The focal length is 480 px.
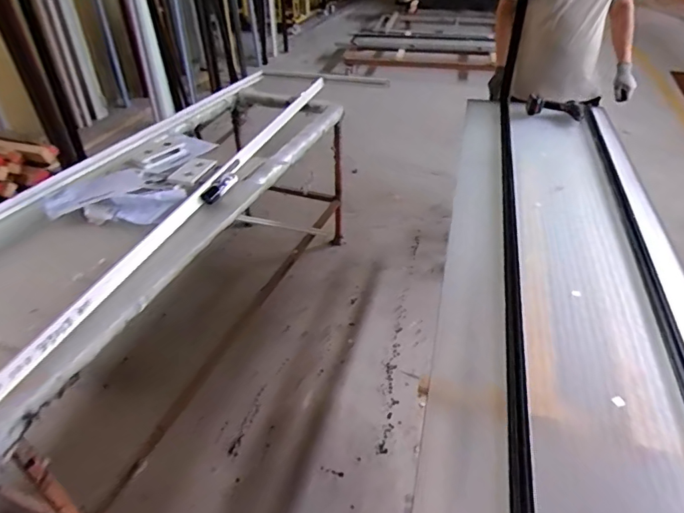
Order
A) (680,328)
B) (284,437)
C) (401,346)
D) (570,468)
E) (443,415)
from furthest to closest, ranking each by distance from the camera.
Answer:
1. (401,346)
2. (284,437)
3. (680,328)
4. (443,415)
5. (570,468)

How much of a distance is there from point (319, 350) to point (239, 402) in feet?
1.441

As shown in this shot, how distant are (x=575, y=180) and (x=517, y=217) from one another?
0.371 metres

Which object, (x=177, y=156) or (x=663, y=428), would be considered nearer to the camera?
(x=663, y=428)

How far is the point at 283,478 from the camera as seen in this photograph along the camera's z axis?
169.9 cm

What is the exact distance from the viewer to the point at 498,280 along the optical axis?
3.883 feet

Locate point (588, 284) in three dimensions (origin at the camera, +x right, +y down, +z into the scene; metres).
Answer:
(0.605, 0.068, 1.181)

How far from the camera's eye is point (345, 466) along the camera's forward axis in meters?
1.730

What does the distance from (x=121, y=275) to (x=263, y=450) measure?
3.016ft

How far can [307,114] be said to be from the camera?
7.950 feet

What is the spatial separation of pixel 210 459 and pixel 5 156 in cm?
143.8

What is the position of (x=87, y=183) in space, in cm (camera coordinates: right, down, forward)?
(-87.5, -25.1, 165.5)

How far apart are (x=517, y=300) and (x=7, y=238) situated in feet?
5.031

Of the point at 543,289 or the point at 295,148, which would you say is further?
the point at 295,148

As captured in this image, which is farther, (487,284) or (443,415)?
(487,284)

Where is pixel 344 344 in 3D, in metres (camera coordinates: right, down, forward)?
(0.011, 0.404, 2.217)

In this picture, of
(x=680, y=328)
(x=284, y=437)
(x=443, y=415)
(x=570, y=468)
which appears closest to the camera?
(x=570, y=468)

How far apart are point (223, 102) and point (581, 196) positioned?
171.5cm

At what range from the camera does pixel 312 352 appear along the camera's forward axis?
219.1cm

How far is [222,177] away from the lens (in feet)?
5.290

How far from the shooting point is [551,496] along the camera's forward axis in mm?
797

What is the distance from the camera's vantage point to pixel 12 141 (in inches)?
75.89

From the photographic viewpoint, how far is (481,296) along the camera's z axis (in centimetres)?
115.1
